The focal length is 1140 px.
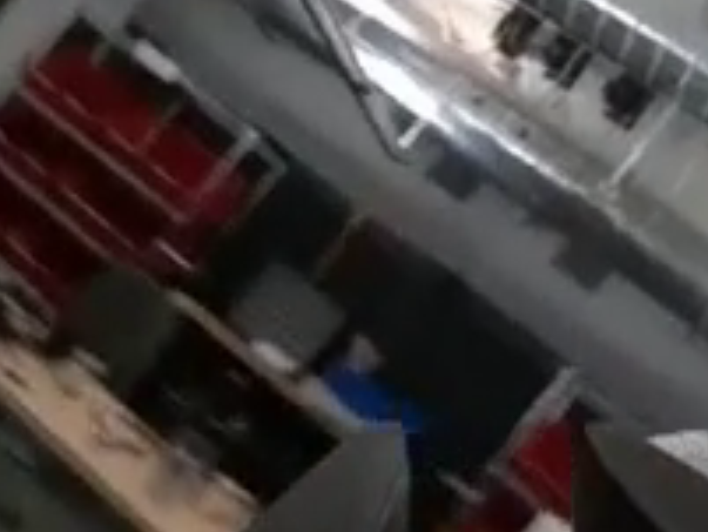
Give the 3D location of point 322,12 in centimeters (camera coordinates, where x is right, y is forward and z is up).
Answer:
(-12.9, 488.5, 107.5)

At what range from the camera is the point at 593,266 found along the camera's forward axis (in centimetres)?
475.2

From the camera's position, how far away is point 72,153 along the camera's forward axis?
15.758ft

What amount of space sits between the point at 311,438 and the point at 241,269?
0.814m

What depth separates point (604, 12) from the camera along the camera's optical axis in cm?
397.0

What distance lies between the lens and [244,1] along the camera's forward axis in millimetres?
5106

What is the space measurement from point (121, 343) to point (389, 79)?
1.793m

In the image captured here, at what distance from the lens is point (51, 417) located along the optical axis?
2468 millimetres

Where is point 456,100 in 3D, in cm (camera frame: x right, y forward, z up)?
(44.3, 489.9, 70.8)

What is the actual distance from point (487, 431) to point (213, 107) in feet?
5.878

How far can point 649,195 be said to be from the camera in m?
4.735

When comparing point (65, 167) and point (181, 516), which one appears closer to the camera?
point (181, 516)

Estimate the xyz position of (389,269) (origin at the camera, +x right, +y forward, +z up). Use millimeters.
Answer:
(152, 4770, -16)

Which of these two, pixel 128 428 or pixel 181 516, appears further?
pixel 128 428

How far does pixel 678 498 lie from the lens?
0.086 metres

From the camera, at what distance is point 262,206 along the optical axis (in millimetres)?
4808

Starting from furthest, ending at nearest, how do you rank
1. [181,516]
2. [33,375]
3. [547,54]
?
1. [547,54]
2. [33,375]
3. [181,516]

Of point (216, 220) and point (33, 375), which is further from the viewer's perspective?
point (216, 220)

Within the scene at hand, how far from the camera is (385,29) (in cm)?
496.5

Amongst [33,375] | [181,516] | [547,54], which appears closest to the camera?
[181,516]

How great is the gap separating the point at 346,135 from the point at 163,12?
962 mm

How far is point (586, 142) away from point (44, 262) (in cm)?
229.4

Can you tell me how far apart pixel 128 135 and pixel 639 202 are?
2156 millimetres
